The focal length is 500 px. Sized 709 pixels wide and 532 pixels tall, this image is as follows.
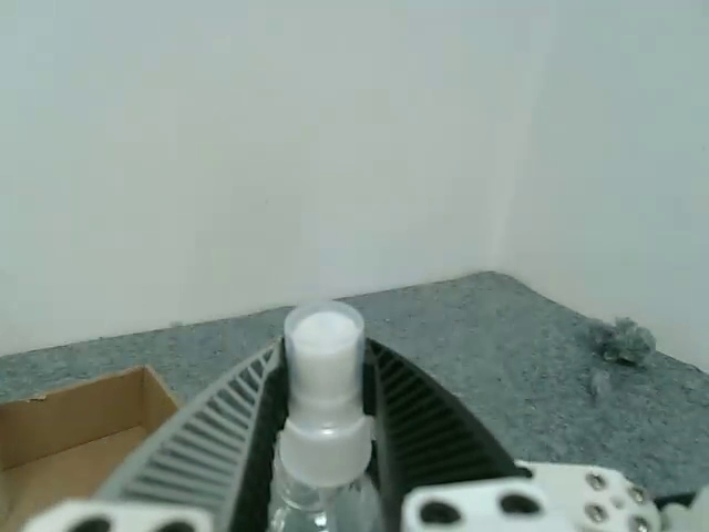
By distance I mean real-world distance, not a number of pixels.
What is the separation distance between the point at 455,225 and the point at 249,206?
339 millimetres

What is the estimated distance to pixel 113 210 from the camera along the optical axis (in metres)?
0.45

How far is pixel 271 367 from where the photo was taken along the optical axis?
0.12 m

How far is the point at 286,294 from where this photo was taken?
59.8 cm

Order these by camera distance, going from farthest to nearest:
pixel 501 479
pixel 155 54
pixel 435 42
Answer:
pixel 435 42, pixel 155 54, pixel 501 479

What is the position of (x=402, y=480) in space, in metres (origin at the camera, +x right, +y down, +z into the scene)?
(0.008, 0.035, 0.083)

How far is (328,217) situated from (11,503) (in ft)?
1.31

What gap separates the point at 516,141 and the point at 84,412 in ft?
2.18

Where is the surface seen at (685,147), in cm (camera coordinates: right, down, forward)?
(39.5, -14.2, 59.5)

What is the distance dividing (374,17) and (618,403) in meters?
0.47

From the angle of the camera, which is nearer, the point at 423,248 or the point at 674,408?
the point at 674,408

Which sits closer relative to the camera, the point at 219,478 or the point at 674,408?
the point at 219,478

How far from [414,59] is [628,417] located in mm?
447

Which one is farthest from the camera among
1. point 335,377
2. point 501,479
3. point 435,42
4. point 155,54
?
point 435,42

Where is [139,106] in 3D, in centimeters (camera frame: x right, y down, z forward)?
(-18.2, -13.7, 42.8)

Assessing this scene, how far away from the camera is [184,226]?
491 mm

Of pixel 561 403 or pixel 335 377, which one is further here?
pixel 561 403

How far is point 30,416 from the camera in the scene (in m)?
0.32

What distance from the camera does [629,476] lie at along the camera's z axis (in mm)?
412

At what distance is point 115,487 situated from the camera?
77mm

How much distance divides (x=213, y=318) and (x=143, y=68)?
25.7cm

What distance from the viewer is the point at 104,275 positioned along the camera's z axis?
462 millimetres

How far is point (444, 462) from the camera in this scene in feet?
0.28
